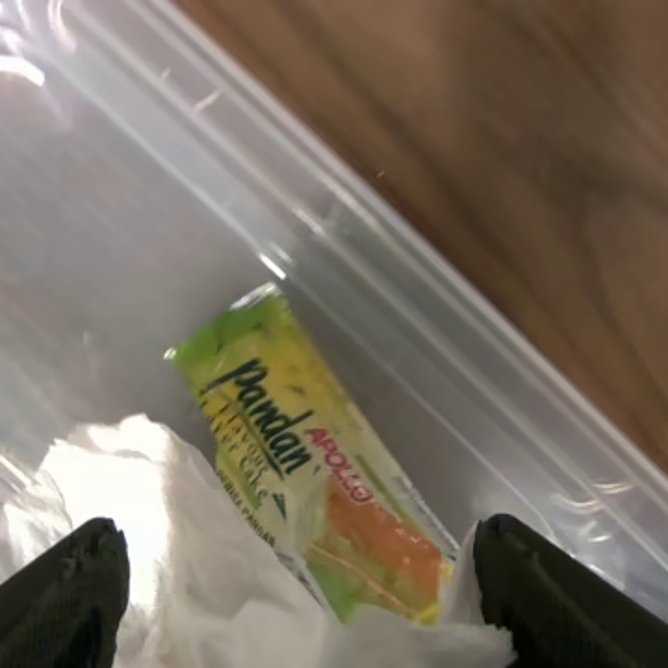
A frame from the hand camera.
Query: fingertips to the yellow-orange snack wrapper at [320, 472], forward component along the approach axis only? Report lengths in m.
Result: 0.075 meters
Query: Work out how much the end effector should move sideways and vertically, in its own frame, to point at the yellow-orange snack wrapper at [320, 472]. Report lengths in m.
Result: 0.008 meters right, then 0.046 meters down
